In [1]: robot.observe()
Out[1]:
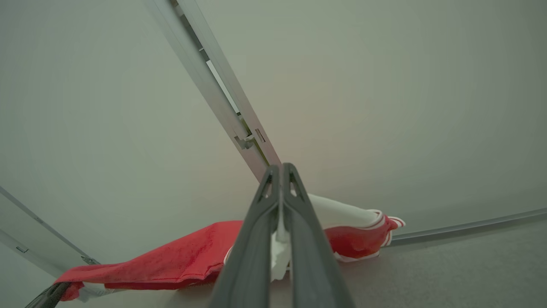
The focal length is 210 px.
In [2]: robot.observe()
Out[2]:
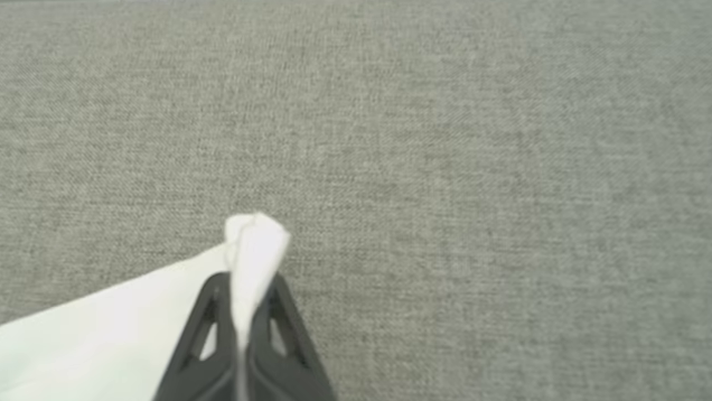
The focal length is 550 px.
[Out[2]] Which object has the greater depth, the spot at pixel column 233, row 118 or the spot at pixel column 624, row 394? spot at pixel column 233, row 118
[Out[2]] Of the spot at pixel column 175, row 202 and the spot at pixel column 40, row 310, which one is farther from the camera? spot at pixel column 175, row 202
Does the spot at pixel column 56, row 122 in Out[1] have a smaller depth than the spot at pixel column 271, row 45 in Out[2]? no
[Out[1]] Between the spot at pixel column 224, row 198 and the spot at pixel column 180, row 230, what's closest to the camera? spot at pixel column 224, row 198
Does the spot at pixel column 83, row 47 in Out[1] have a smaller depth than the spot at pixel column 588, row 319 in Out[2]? no
